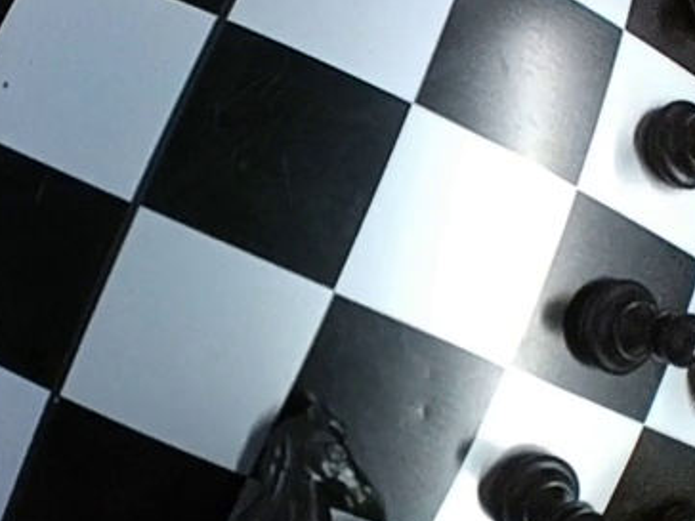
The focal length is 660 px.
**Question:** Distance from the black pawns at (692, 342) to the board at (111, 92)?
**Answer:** 0.093 metres

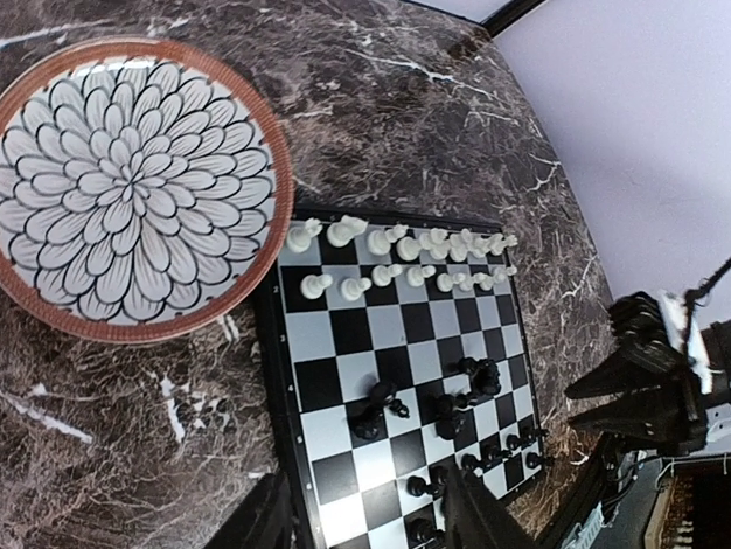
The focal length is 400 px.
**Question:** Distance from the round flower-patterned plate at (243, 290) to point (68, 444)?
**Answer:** 0.140 metres

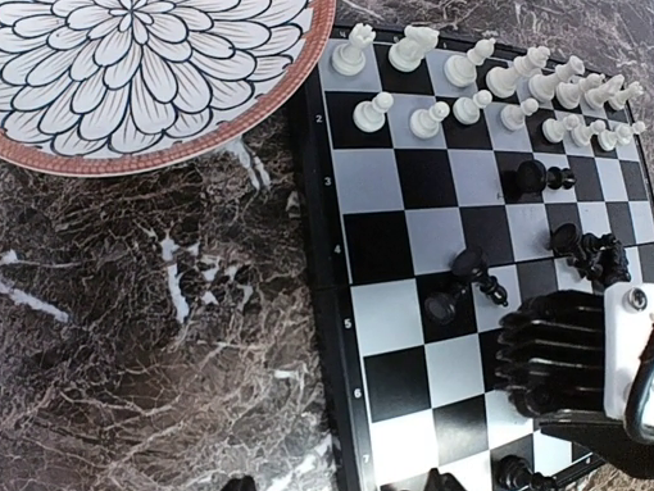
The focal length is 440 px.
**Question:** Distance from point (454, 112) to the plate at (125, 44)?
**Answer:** 0.176 metres

